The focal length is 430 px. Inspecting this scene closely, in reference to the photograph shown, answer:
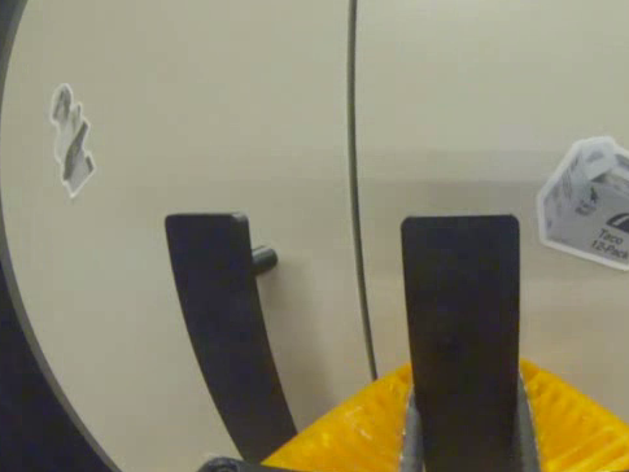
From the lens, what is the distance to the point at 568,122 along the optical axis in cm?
11.0

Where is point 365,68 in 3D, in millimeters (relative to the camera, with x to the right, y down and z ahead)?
(14, -65, 132)

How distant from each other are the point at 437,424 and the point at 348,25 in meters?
0.15

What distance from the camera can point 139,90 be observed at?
165 millimetres

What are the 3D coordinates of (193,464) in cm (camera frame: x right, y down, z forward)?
(-8.7, 15.2, 21.1)

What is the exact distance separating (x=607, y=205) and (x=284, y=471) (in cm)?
12.8

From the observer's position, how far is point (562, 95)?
0.11 m

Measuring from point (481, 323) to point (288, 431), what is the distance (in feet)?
0.26

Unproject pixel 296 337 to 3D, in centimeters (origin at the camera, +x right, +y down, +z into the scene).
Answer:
(-0.9, 4.5, 16.0)

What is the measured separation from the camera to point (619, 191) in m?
0.11

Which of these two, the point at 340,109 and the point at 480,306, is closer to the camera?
the point at 480,306

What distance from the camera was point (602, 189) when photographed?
0.11 meters

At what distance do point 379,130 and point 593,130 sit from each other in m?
0.07

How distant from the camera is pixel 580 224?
0.12 m

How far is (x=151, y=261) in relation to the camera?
176 millimetres

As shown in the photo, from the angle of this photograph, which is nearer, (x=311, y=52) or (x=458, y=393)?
(x=458, y=393)

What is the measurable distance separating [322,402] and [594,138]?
0.514 feet

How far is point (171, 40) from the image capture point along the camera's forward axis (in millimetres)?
157

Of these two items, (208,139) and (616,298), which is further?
(208,139)

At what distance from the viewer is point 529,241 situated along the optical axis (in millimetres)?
122

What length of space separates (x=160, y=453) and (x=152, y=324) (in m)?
0.12

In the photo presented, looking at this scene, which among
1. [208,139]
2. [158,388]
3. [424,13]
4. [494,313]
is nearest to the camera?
[494,313]

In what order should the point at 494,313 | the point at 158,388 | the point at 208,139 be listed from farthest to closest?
the point at 158,388, the point at 208,139, the point at 494,313
